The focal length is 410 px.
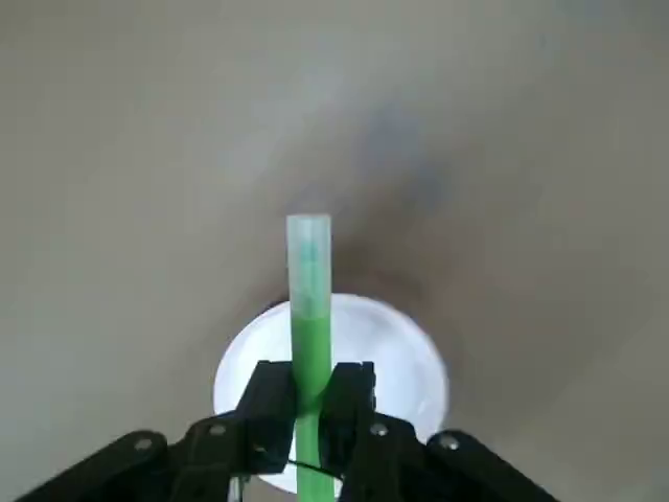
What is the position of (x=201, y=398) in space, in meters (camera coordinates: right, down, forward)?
(-0.114, 0.120, 0.338)

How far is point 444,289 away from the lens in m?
0.320

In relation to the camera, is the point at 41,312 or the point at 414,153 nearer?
the point at 414,153

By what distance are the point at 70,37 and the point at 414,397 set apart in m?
0.367

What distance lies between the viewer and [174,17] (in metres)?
0.273

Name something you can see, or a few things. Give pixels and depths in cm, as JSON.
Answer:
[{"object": "marker", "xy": [308, 304], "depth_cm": 12.5}]

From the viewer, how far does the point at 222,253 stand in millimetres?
310

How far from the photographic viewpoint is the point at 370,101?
0.946ft

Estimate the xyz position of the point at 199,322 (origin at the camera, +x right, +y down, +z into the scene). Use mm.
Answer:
(-111, 54, 323)

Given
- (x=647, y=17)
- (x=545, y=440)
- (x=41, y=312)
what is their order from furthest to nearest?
(x=545, y=440) > (x=41, y=312) > (x=647, y=17)

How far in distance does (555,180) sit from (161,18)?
304 mm

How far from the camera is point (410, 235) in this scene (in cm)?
31.0

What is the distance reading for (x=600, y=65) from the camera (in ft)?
0.937

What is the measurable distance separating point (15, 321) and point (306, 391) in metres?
0.312

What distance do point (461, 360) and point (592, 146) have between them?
19.2 centimetres

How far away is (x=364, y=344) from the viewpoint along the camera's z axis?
1.059 feet

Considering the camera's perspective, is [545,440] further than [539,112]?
Yes

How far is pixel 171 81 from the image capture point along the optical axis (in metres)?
0.282
